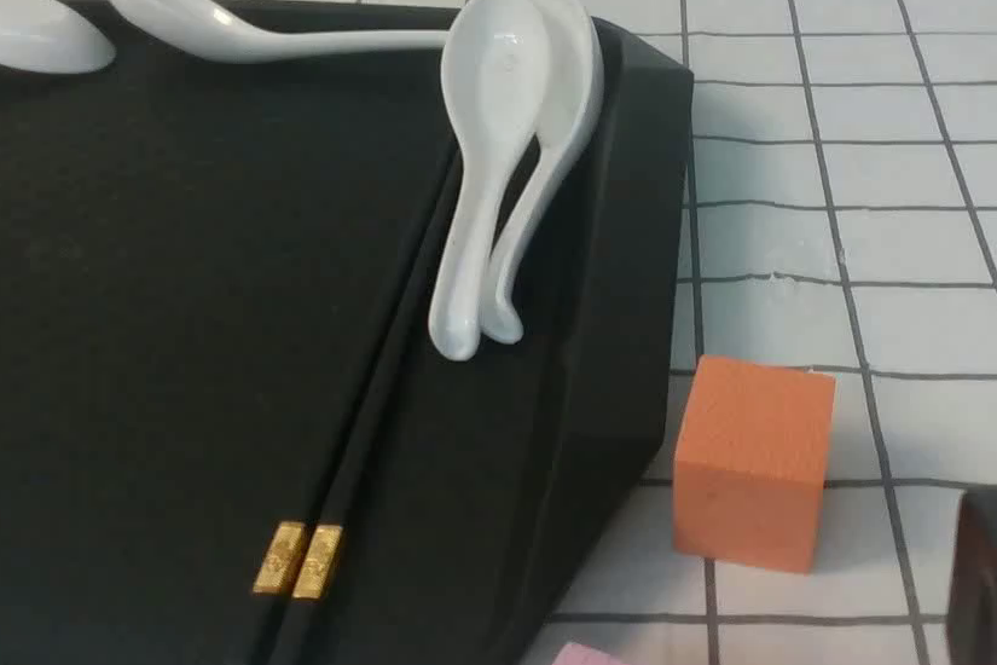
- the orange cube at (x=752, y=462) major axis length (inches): 2
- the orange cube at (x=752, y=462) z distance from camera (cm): 26
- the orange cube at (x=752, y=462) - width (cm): 3
